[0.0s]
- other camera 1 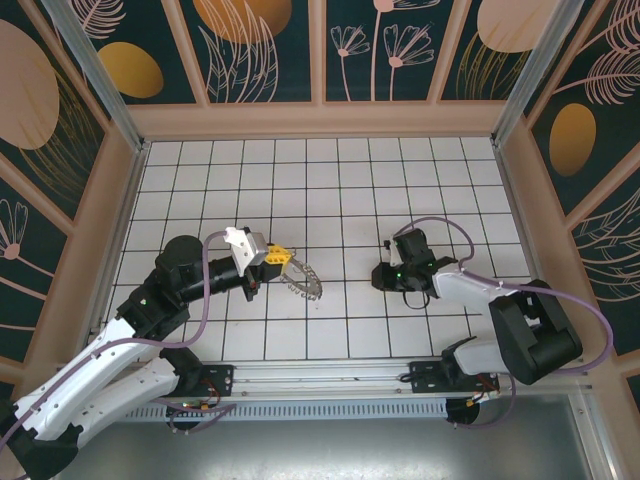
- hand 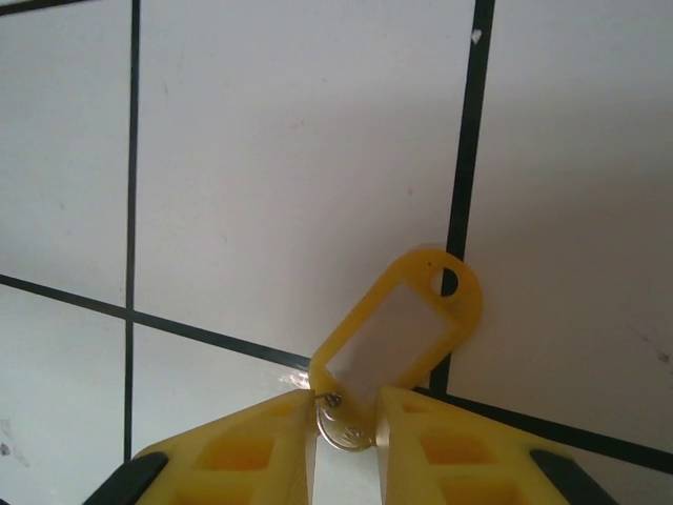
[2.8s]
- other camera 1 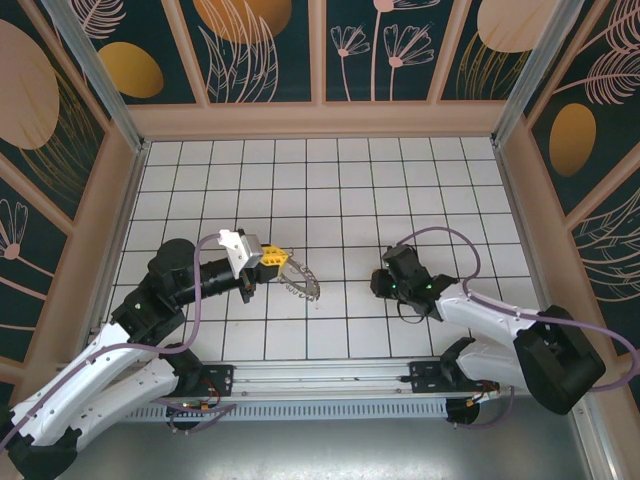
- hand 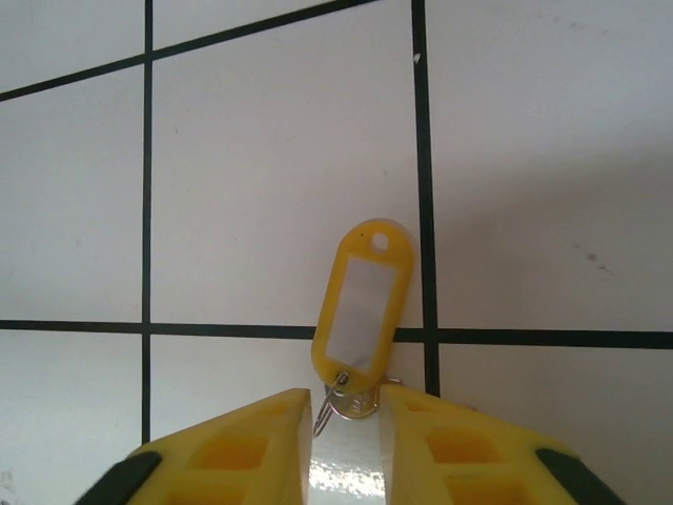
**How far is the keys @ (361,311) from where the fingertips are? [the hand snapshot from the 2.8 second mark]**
roughly 0.032 meters

